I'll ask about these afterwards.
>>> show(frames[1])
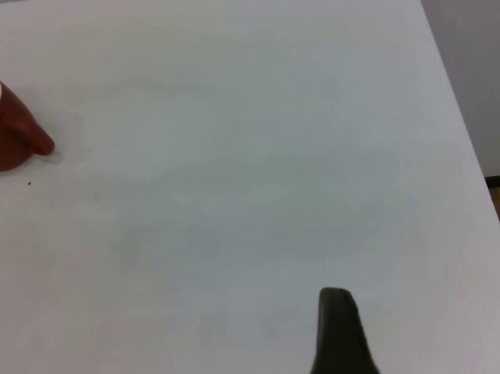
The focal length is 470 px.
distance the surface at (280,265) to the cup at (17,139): 0.332 m
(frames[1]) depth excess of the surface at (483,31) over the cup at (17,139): 0.267 m
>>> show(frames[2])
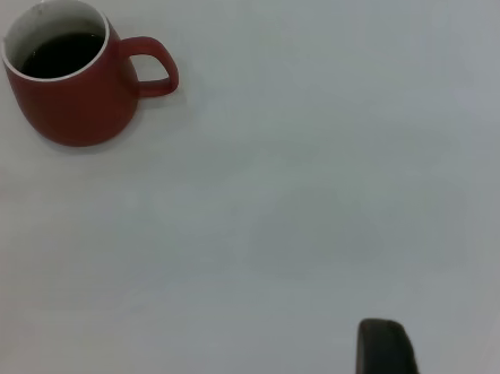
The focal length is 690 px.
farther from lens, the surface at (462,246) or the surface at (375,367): the surface at (462,246)
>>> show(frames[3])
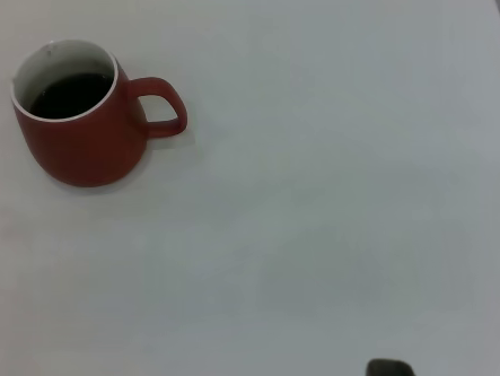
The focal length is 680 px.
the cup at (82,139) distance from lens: 0.506 m
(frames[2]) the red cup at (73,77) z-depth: 0.488 m
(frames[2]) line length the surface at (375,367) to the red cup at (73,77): 0.423 m
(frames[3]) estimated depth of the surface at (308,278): 0.510 m
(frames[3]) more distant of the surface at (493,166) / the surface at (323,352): the surface at (493,166)
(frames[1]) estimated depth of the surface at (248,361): 0.449 m
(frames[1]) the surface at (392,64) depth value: 0.618 m
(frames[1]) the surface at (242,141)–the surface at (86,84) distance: 0.228 m
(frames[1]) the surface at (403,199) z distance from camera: 0.523 m
